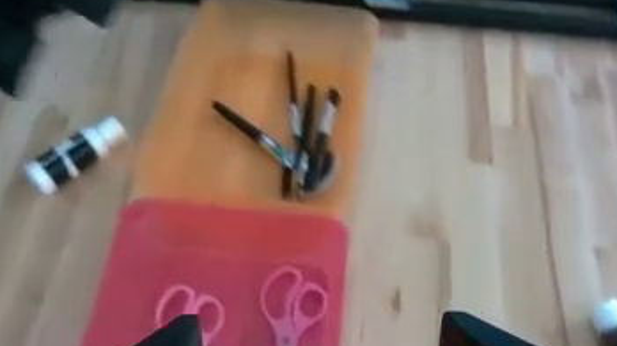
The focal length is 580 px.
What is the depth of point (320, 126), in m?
0.591
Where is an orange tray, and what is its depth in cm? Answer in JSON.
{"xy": [201, 164], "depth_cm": 57.7}
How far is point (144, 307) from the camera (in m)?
0.497
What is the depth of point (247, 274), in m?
0.512
